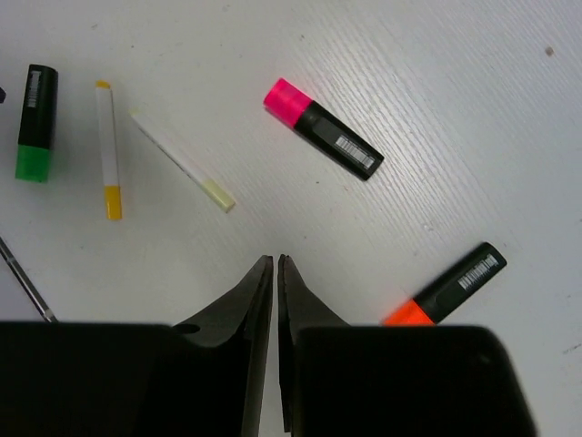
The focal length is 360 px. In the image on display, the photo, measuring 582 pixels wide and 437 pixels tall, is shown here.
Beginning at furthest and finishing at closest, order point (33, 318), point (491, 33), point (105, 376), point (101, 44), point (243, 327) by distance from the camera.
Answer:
point (33, 318), point (101, 44), point (491, 33), point (243, 327), point (105, 376)

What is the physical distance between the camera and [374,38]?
281mm

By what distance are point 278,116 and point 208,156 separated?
0.069 metres

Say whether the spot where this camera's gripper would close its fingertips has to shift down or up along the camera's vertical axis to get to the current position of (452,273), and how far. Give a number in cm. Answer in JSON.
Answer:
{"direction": "down", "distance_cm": 2.2}

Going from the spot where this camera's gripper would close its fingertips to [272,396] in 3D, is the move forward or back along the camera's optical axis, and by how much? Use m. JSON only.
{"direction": "back", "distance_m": 0.092}

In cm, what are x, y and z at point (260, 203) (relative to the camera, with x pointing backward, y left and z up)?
(-30.5, 2.6, 1.7)

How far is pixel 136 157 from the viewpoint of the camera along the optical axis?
12.55 inches

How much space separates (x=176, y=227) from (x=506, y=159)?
0.278 m

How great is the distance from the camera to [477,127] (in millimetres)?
275

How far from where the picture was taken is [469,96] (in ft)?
0.900

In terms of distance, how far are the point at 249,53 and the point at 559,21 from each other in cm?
23.6

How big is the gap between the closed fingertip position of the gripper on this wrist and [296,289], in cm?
4.4

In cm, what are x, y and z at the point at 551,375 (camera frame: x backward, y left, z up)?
(-28.1, -20.8, -12.1)

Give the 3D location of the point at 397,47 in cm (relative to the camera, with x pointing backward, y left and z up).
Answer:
(-27.9, -8.4, 13.9)

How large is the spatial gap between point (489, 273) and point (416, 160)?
0.104m

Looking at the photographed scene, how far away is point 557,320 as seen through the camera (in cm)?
27.7

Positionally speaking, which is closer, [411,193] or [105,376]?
[105,376]

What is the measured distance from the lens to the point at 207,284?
31.8 centimetres

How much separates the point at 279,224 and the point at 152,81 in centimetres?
16.9

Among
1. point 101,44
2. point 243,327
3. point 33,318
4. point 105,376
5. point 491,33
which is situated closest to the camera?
point 105,376

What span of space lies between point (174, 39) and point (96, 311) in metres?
0.259

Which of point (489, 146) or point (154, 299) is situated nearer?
point (489, 146)

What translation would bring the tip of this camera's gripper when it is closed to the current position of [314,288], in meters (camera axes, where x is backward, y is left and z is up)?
(-0.155, -0.026, -0.038)

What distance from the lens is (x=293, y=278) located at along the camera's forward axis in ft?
0.394

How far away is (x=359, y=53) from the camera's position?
0.931 ft

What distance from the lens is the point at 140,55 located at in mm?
311
